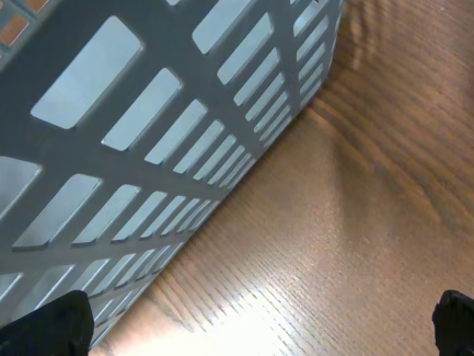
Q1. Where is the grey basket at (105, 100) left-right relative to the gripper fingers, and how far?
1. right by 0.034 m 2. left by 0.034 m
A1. 2

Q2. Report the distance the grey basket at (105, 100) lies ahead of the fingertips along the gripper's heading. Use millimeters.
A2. 10 mm

